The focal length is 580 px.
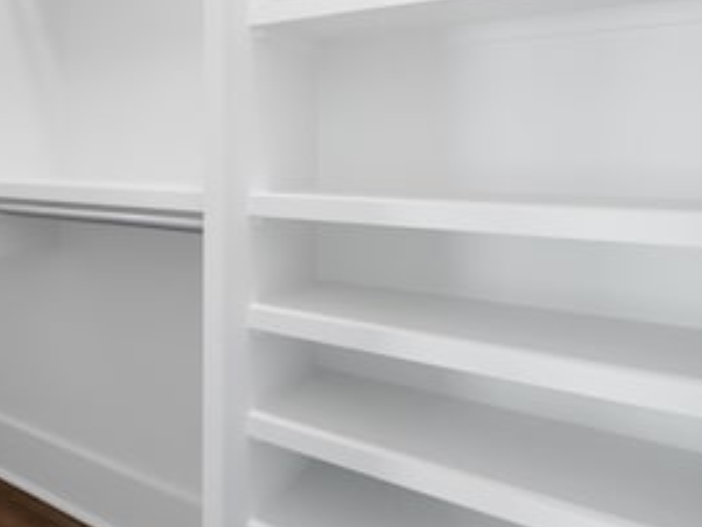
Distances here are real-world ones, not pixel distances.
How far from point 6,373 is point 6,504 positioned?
1.16 feet

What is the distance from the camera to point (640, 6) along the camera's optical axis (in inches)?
35.1

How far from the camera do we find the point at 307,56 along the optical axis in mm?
1051

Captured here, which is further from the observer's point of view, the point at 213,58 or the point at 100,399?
the point at 100,399

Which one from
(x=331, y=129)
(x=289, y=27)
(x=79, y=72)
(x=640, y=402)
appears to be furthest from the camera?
(x=79, y=72)

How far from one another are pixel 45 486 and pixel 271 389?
107cm

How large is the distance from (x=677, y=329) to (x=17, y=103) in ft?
4.61

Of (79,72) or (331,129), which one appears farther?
(79,72)

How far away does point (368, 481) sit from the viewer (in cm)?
117

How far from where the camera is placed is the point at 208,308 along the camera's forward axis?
3.05ft

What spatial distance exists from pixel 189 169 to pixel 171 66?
250mm

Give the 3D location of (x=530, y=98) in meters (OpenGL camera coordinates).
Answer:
(0.27, 0.28, -0.98)

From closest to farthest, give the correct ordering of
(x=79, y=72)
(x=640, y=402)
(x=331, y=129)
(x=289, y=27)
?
(x=640, y=402), (x=289, y=27), (x=331, y=129), (x=79, y=72)

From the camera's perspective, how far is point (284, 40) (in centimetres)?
96

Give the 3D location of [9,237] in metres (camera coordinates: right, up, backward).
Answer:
(-0.90, 0.07, -1.40)

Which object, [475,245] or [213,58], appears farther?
[475,245]

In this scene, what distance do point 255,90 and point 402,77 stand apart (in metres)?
0.29

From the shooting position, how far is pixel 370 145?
42.8 inches

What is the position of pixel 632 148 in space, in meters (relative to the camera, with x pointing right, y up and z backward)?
(0.39, 0.18, -0.94)

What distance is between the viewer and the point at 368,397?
1.09 metres

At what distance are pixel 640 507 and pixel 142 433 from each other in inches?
43.5

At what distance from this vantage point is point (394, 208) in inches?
32.1

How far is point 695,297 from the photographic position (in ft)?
3.12
